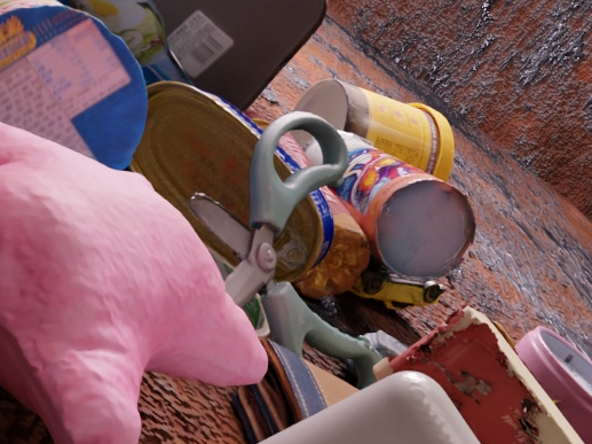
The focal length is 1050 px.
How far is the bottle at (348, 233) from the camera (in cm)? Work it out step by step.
Opposite edges: (305, 134), (323, 299)
True span across the line of sight ≈ 11.6 cm
Span in pixels = sqrt((323 - 305)^2 + (299 - 134)^2) = 166 px
Distance = focal length * true span / span in pixels = 1050 * 11.6 / 166 = 73.4 cm
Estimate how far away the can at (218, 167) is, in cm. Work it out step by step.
Opposite edges: (147, 87), (319, 261)
True span across the line of sight ≈ 14.9 cm
Span in pixels = sqrt((319 - 147)^2 + (261 - 87)^2) = 245 px
Distance = focal length * true span / span in pixels = 1050 * 14.9 / 245 = 63.9 cm
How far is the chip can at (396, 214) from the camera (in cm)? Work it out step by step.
Opposite edges: (336, 185), (466, 253)
True span across the line of sight ≈ 10.8 cm
Span in pixels = sqrt((466 - 336)^2 + (253 - 185)^2) = 147 px
Distance = focal length * true span / span in pixels = 1050 * 10.8 / 147 = 77.1 cm
